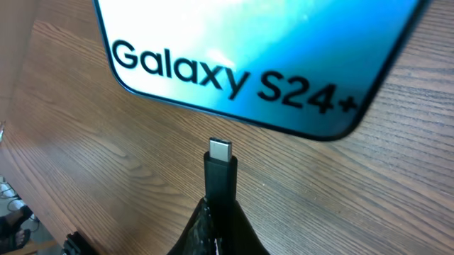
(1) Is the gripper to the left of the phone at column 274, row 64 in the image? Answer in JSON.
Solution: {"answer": true}
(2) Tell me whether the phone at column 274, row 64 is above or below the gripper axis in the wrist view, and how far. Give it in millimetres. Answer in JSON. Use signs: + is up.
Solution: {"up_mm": 62}
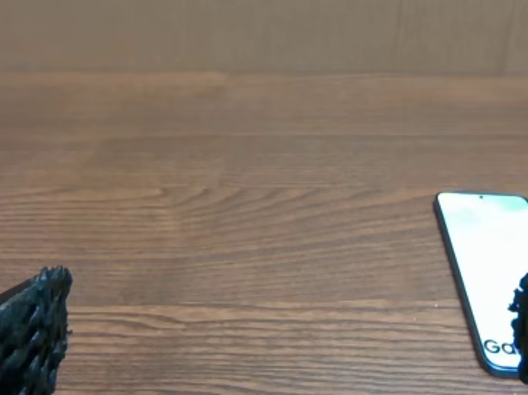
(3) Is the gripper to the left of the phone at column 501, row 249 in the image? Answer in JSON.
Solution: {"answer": true}
